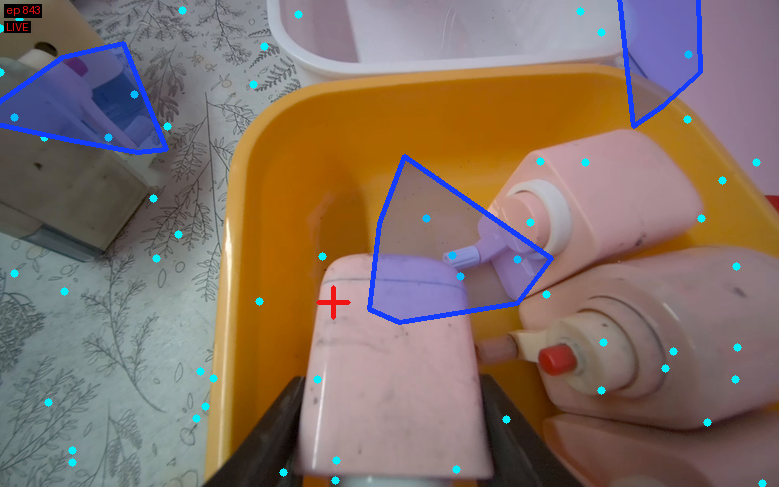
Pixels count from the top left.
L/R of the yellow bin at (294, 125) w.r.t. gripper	left
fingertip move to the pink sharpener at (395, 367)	0.1 inches to the right, 0.6 inches up, 0.1 inches back
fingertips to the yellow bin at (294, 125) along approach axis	3.5 inches
